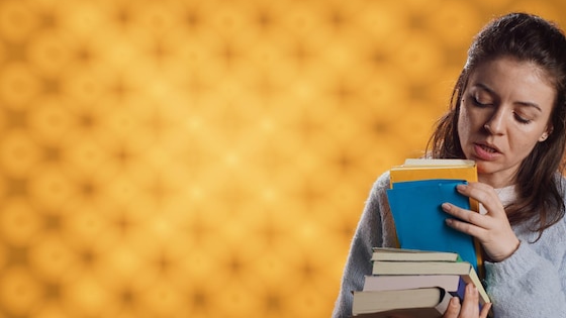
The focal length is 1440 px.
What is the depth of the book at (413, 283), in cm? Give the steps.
Opposite edges: (364, 279), (464, 287)
True size ~ 19.5 cm
Apparent size = sqrt((464 - 364)**2 + (287 - 279)**2) = 100 px
Depth = focal length * true size / apparent size = 1440 * 19.5 / 100 = 280.8 cm
